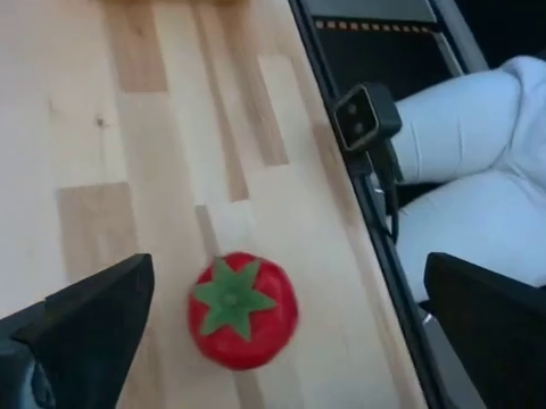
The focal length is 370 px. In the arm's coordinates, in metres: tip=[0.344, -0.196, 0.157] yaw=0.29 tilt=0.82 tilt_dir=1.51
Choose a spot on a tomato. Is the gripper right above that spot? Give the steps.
Tomato: pixel (241, 305)
Where the gripper would land: (210, 315)
Error right in the image ≈ 0.015 m
Error up in the image ≈ 0.006 m
Image right, in the arm's axes = (cos(yaw), sin(yaw)) = (cos(0.29), sin(0.29)) = (0.958, 0.286)
Image up, in the arm's axes = (-sin(yaw), cos(yaw)) = (-0.286, 0.958)
Move = error right × image right + error up × image up = 0.015 × (0.958, 0.286) + 0.006 × (-0.286, 0.958) = (0.013, 0.010) m
Goal = tip + move = (0.344, -0.196) + (0.013, 0.010) = (0.357, -0.186) m
Distance to move = √(0.013² + 0.010²) = 0.016 m
Lined up (within 0.02 m)? 0.016 < 0.02, so yes
